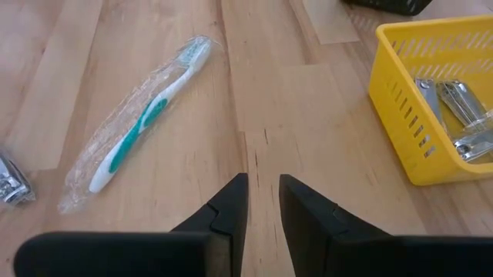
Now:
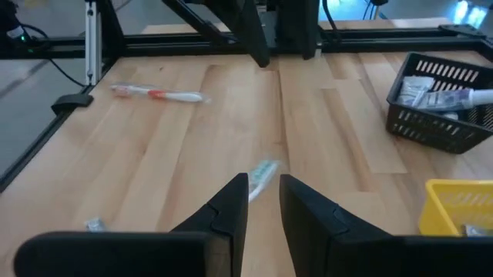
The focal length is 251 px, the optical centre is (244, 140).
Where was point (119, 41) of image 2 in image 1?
out of view
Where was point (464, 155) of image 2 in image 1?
[419, 15]
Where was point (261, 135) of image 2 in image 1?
[192, 17]
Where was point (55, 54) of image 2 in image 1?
out of view
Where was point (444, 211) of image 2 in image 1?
[393, 55]
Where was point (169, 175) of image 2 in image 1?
[79, 72]
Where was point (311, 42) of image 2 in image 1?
moved
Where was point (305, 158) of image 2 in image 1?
[245, 36]
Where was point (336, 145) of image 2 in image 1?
[281, 20]
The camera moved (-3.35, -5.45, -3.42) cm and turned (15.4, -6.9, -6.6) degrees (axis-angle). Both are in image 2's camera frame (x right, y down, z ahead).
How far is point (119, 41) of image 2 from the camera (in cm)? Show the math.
Match in image 1: out of view, so can't triangulate
Depth ≈ 51.2 cm
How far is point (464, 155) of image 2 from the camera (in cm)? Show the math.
Match in image 1: (419, 15)
Lens distortion: small
Without the rotation = (419, 15) rotated by (-15.4, 6.9, 6.6) degrees = (460, 105)
Parallax in y = 105 - 155 = -50 px
Pixels from centre = 105 - 140 = -35 px
Depth = (focal length · move down - pixels from centre · move ahead) / parallax = (251 · (-5.45) - (-35) · (-3.42)) / (-50) = (-1367.95 - 119.7) / (-50) = -1487.65 / (-50) = 29.8 cm
